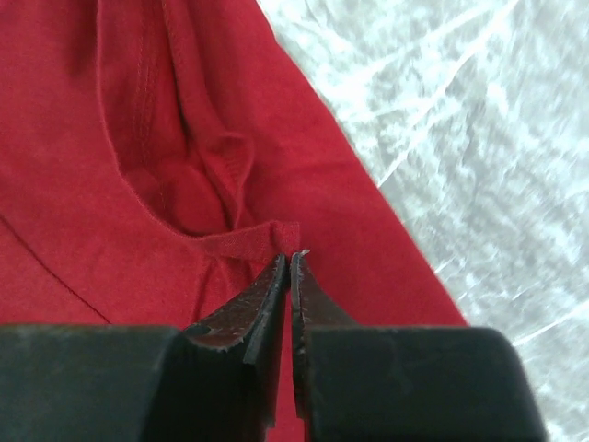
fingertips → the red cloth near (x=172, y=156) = 83 mm
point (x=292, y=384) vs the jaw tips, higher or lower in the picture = lower
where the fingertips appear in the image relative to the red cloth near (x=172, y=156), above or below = below
